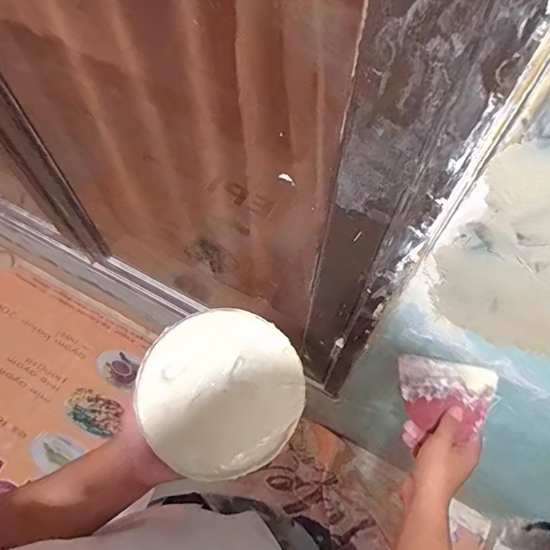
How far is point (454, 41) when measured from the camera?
0.969 feet

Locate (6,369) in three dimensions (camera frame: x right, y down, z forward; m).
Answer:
(-0.880, 0.309, 1.440)

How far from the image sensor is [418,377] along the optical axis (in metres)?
0.603

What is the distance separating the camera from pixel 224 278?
154.4 cm

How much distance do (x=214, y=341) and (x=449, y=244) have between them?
25.1 centimetres

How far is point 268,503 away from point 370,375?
48.6 centimetres

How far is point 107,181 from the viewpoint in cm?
122.8

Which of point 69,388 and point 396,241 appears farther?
point 69,388

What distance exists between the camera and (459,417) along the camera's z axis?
57.1cm

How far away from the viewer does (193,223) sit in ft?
4.876

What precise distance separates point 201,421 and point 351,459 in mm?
1077

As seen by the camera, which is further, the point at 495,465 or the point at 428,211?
the point at 495,465

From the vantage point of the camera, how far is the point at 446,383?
1.917 ft

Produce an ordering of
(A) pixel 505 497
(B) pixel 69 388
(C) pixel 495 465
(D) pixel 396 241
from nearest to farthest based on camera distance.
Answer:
(D) pixel 396 241, (C) pixel 495 465, (A) pixel 505 497, (B) pixel 69 388

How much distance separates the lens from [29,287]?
5.084ft

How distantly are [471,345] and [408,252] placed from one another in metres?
0.181

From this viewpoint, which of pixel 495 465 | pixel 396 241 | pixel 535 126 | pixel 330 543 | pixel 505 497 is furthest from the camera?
pixel 330 543

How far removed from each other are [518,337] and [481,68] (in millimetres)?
325

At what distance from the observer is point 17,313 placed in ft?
4.992

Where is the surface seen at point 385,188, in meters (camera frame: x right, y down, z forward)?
(0.110, -0.087, 0.439)

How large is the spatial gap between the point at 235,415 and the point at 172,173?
103.6 cm

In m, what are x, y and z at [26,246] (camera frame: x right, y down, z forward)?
(-0.855, -0.096, 1.513)

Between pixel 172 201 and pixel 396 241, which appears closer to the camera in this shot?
pixel 396 241
